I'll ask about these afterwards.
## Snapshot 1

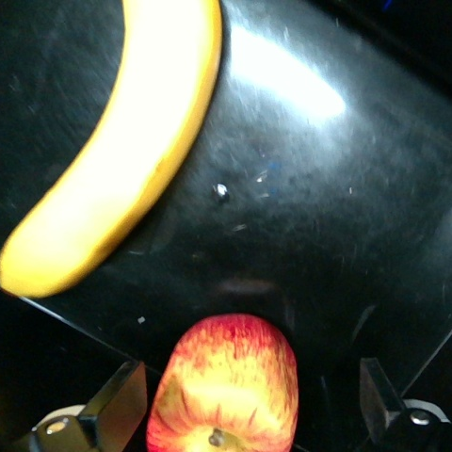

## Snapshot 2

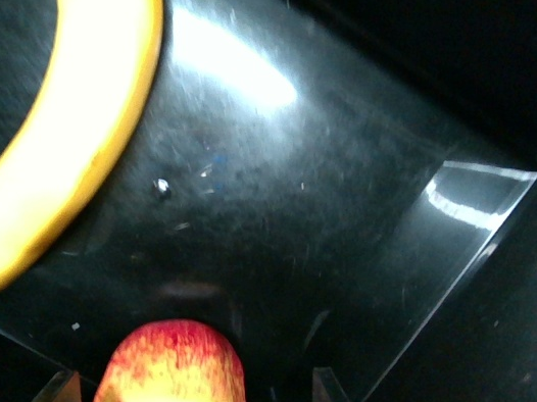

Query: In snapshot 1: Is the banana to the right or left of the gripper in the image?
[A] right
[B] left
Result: B
